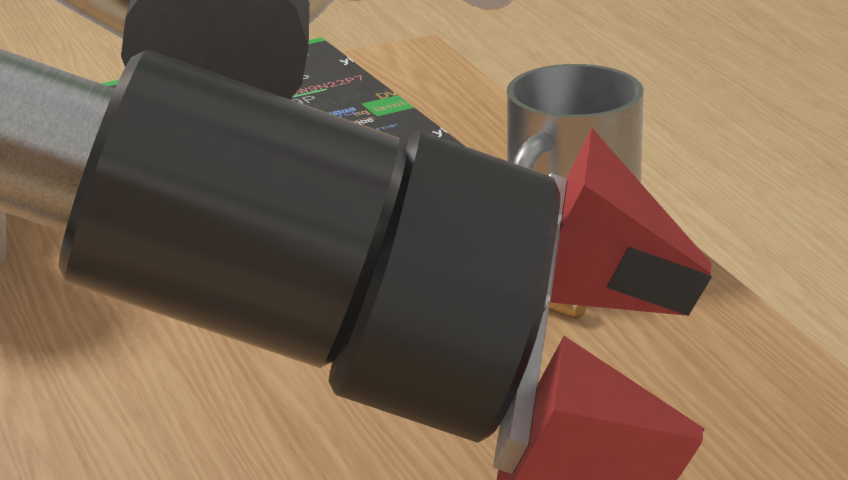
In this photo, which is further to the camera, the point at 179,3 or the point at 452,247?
the point at 179,3

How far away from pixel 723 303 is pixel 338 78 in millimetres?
325

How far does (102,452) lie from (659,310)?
318 millimetres

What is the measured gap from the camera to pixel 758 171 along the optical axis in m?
2.760

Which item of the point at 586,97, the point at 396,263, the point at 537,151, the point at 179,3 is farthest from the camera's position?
the point at 586,97

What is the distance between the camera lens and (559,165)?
35.81 inches

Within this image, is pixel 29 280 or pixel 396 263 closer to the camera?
pixel 396 263

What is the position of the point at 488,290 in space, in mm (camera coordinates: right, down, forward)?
(17, 13, 481)

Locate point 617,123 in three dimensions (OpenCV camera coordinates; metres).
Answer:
(0.094, -0.057, 0.904)

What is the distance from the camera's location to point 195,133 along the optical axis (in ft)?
1.573

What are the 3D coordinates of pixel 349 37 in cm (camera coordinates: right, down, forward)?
(-13.2, -36.0, 329.3)

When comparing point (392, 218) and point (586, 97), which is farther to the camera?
point (586, 97)

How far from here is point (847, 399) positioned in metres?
0.805

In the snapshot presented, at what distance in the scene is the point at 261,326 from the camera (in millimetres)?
491

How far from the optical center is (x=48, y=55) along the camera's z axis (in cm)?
325.8

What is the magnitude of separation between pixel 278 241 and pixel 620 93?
49.5 cm

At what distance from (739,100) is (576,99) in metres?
2.084

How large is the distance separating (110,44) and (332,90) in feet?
7.458

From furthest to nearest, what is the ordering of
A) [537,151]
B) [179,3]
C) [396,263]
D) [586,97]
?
[586,97] > [537,151] > [179,3] > [396,263]

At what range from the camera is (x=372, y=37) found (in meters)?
3.290

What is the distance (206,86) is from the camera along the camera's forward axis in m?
0.491

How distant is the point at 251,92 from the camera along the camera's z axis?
498 mm
